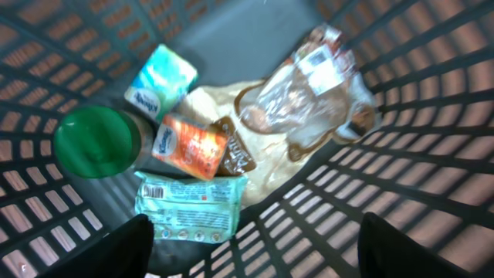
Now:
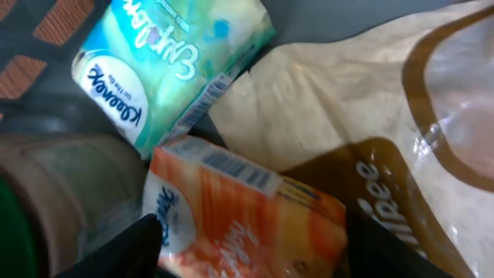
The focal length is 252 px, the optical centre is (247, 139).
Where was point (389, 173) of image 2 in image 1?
[230, 127]
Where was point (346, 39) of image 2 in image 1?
[223, 87]
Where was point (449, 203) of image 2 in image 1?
[246, 136]
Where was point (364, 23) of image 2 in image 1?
[229, 82]
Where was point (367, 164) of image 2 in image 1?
[225, 126]
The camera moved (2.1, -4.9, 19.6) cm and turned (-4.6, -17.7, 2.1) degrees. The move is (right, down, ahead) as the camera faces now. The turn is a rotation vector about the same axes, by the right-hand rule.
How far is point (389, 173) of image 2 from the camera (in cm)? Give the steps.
In image 1: (230, 127)
Lens distortion: small
With the camera's turn undone = (230, 127) rotated by (4.6, 17.7, -2.1) degrees = (308, 105)
Disparity in x = 308 - 389 = -81 px
Pixels from centre = 308 - 247 = 61 px
Depth = (focal length * move right - pixels from centre * move ahead) / disparity = (252 * 2.1 - 61 * 19.6) / (-81) = (529.2 - 1195.6) / (-81) = -666.4 / (-81) = 8.2 cm
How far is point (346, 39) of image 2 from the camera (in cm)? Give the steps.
In image 1: (223, 87)
Lens distortion: small
With the camera's turn undone = (223, 87) rotated by (4.6, 17.7, -2.1) degrees = (300, 64)
Disparity in x = 300 - 346 = -46 px
Pixels from centre = 300 - 247 = 53 px
Depth = (focal length * move right - pixels from centre * move ahead) / disparity = (252 * 2.1 - 53 * 19.6) / (-46) = (529.2 - 1038.8) / (-46) = -509.6 / (-46) = 11.1 cm
